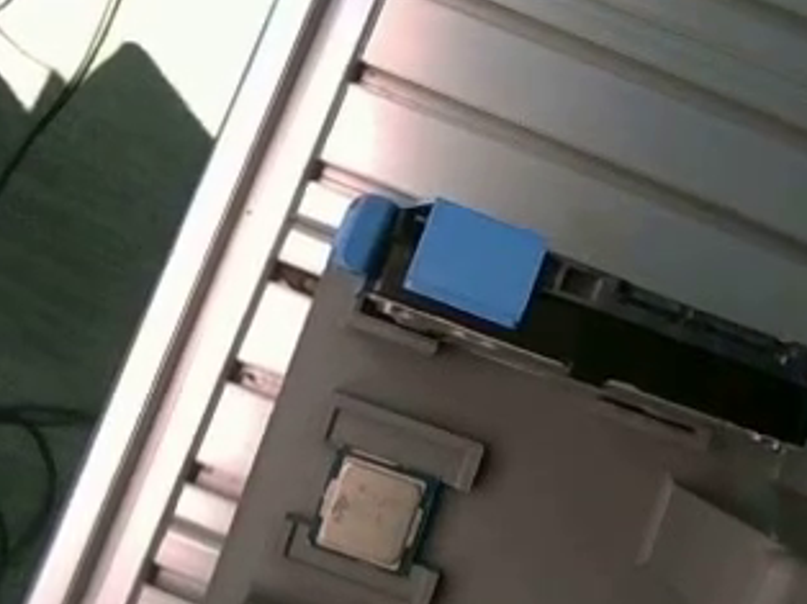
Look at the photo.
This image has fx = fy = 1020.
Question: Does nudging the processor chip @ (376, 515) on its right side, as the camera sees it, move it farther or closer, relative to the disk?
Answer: farther

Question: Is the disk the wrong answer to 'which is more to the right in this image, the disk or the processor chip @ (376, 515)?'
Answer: no

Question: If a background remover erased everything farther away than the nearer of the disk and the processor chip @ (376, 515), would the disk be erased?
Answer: no

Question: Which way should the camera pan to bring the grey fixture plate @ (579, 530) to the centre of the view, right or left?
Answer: right

